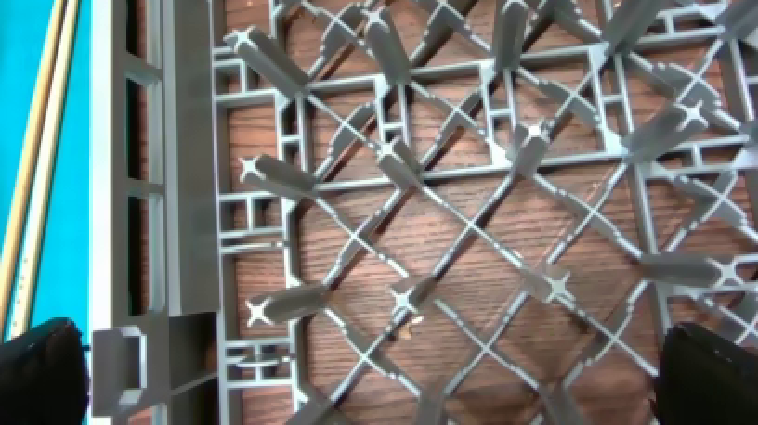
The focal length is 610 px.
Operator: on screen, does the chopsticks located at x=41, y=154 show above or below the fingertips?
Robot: above
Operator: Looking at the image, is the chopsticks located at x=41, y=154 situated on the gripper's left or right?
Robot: left
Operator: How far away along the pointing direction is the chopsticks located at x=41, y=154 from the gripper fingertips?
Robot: approx. 22.9 cm
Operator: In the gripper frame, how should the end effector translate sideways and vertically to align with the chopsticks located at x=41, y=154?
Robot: 18.7 cm left and 8.1 cm down
